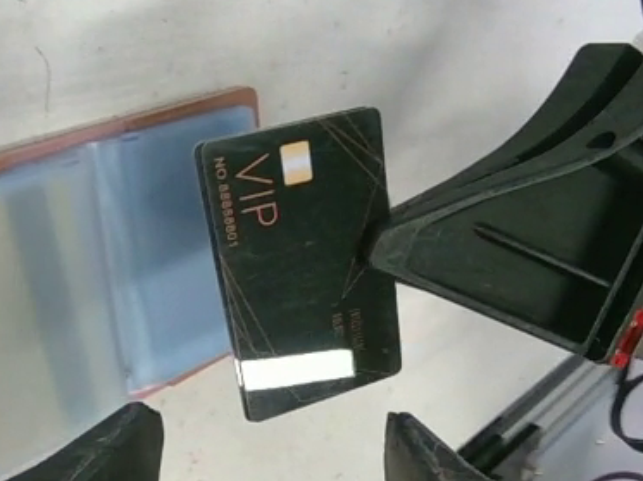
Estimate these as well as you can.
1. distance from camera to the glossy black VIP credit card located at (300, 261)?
I'd say 21.3 cm.
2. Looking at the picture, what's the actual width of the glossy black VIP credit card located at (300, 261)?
About 4.5 cm across.
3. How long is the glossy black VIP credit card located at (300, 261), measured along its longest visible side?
It comes to about 8.3 cm.
